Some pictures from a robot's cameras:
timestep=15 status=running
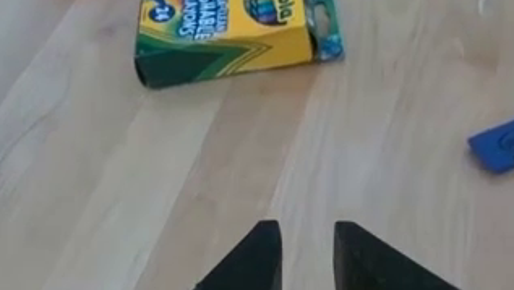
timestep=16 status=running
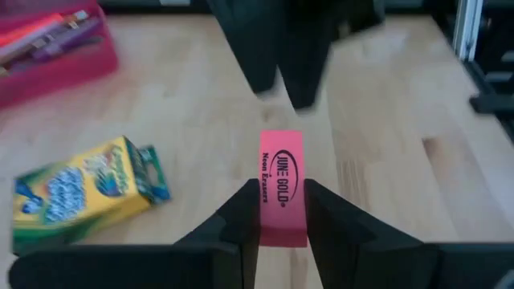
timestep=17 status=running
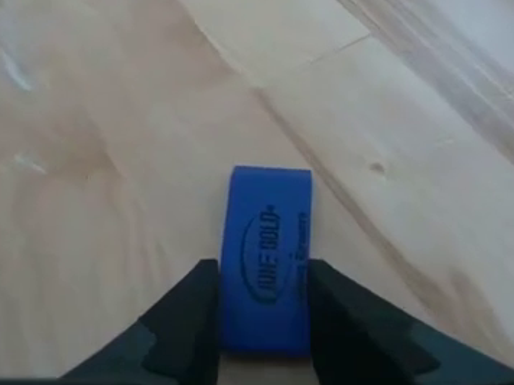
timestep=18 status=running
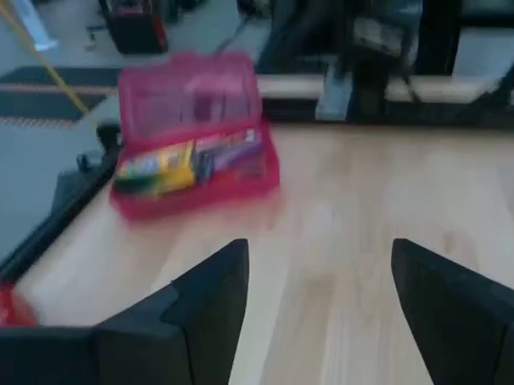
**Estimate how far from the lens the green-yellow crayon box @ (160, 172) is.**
454 millimeters

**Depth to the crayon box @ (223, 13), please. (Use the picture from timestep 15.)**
298 millimeters

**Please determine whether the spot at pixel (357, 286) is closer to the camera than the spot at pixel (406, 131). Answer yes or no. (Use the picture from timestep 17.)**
Yes

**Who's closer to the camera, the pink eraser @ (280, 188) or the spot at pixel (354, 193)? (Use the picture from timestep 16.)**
The pink eraser @ (280, 188)

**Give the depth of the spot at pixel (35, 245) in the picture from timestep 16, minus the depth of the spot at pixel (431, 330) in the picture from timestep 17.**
125 millimeters

